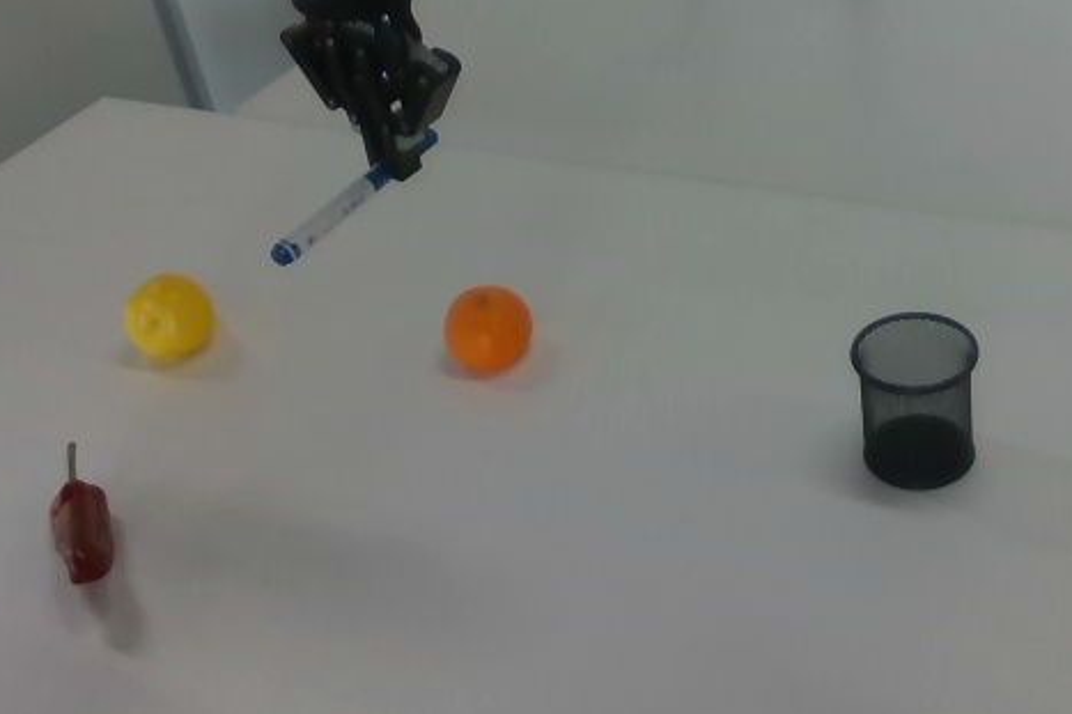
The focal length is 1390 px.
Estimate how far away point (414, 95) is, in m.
0.850
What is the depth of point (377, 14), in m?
0.822
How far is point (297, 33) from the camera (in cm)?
89.0
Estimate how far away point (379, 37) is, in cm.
84.0
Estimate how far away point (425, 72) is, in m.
0.832
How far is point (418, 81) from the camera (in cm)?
84.0
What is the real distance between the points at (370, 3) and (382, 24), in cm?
2.1
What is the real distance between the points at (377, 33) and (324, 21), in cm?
3.3
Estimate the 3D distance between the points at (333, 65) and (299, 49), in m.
0.036
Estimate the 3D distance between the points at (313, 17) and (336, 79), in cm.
6.4
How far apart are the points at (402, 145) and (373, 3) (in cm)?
11.0
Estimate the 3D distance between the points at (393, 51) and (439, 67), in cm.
3.0
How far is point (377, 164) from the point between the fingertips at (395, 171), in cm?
1.3
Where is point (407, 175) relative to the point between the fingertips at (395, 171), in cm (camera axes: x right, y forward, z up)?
1.1, -1.6, -0.4
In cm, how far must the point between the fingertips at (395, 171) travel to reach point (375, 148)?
2.2
